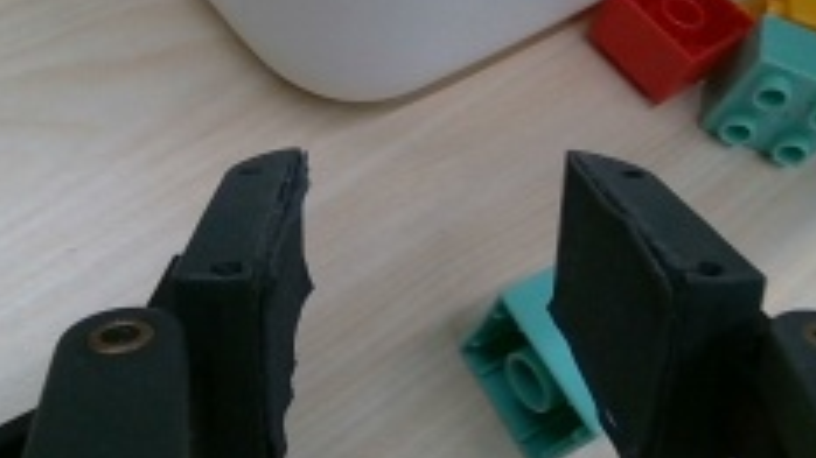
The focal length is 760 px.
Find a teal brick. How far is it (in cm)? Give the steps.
Location: (796, 89)
Edge pixels: (767, 151), (815, 31)
Size in pixels = √((815 − 767)² + (151 − 31)²) = 129 px
Physical size ≈ 3.5 cm
Depth = focal length × physical size / size in pixels = 760 × 3.5 / 129 = 20.6 cm
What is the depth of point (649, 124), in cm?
22.2
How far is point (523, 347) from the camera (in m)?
0.163
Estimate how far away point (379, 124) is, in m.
0.205
